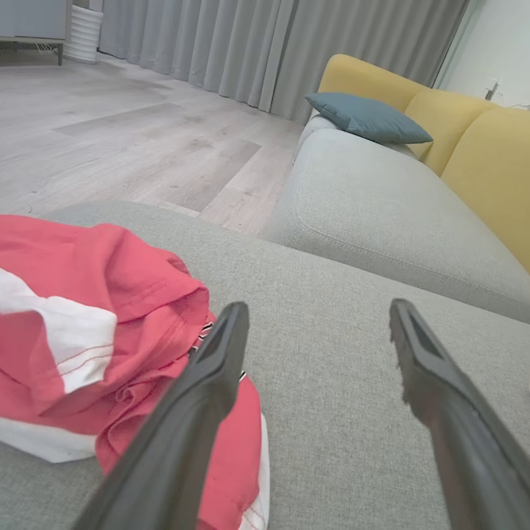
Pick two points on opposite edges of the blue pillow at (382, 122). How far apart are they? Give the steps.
Actual size ≈ 65.5 cm
Edge pixels: (305, 97), (432, 139)
Size in pixels = √((432 − 305)² + (139 − 97)²) = 134 px
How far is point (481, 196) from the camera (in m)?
1.18
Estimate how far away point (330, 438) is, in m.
0.22
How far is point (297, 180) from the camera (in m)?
0.82
